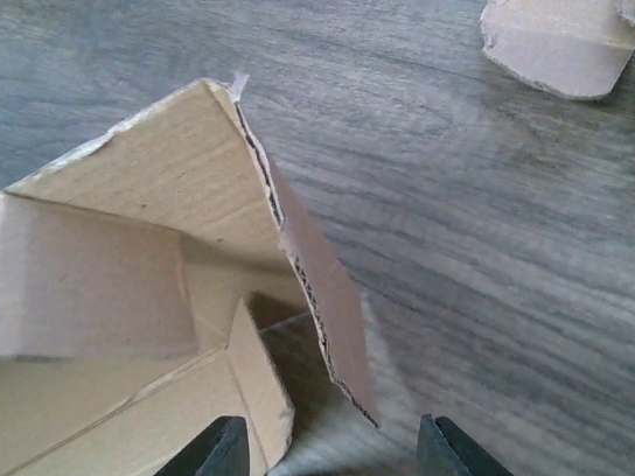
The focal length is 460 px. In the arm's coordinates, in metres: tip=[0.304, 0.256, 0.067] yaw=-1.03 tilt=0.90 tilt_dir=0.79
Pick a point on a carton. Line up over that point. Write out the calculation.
Carton: pixel (123, 277)
Where the gripper would land: (382, 458)
Error right in the image: about -0.042 m
Error up in the image: about 0.035 m
Image right, in the arm's axes = (cos(yaw), sin(yaw)) = (cos(-1.03), sin(-1.03)) = (0.515, -0.857)
Image up, in the arm's axes = (-sin(yaw), cos(yaw)) = (0.857, 0.515)
Move = error right * image right + error up * image up = -0.042 * (0.515, -0.857) + 0.035 * (0.857, 0.515) = (0.008, 0.054) m
Target = tip + move = (0.304, 0.256) + (0.008, 0.054) = (0.312, 0.310) m
Distance to move = sqrt(0.008^2 + 0.054^2) = 0.055 m
Lined up before the move (within 0.02 m)? 0.055 >= 0.02, so no
